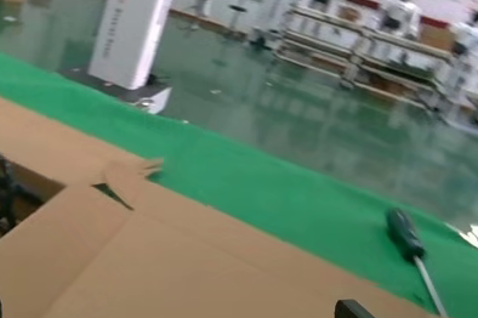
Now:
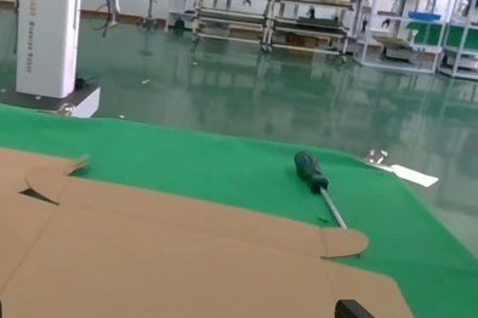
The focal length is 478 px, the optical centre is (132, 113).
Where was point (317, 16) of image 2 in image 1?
[409, 63]
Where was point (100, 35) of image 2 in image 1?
[181, 36]
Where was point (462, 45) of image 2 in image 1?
out of view
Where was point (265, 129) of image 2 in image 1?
[329, 168]
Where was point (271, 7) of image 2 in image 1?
[360, 44]
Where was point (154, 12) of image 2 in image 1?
[237, 24]
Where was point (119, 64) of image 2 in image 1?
[192, 69]
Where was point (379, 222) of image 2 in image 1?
out of view
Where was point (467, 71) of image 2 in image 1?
out of view
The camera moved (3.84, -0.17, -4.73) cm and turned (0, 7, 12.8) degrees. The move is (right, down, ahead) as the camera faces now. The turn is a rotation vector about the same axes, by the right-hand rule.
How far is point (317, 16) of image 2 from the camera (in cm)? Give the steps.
Same point in image 1: (409, 63)
Lens distortion: small
Without the rotation = (409, 63) rotated by (0, -7, -12.8) degrees = (320, 15)
Shift in x = 320 − 317 = 3 px, too small to triangulate
Depth by eye ≈ 585.1 cm
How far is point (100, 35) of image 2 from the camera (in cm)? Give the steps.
Same point in image 1: (181, 36)
Lens distortion: small
Without the rotation = (181, 36) rotated by (0, -7, -12.8) degrees = (105, 34)
Shift in x = 105 − 100 = 5 px, too small to triangulate
Depth by eye ≈ 574.2 cm
